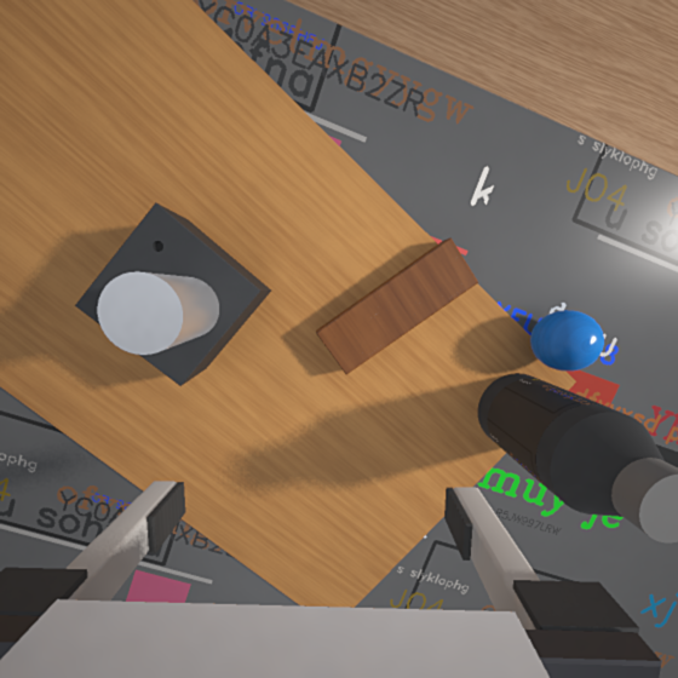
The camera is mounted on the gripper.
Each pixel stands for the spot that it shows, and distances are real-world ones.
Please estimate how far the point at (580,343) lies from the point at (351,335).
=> About 13.7 cm
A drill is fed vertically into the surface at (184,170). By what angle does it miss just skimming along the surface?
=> About 90 degrees
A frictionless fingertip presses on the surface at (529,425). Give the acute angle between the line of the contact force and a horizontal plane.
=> About 0 degrees
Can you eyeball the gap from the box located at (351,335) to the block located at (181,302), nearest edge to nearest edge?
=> About 4.0 cm
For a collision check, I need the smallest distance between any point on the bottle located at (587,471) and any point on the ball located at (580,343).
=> About 1.0 cm
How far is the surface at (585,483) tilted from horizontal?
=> About 57 degrees
